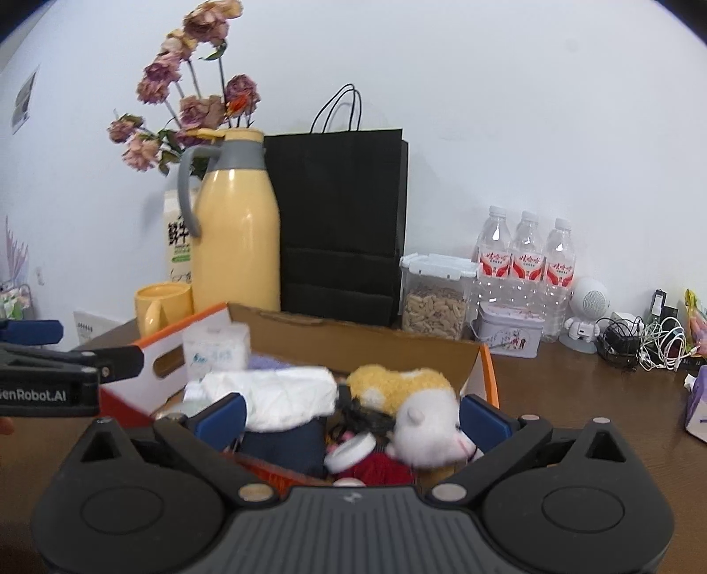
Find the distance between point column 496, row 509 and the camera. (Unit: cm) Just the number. 5
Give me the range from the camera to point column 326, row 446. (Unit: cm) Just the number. 23
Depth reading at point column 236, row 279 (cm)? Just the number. 43
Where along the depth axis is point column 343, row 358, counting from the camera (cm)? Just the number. 39
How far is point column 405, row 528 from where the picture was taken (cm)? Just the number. 5
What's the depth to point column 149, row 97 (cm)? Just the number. 43
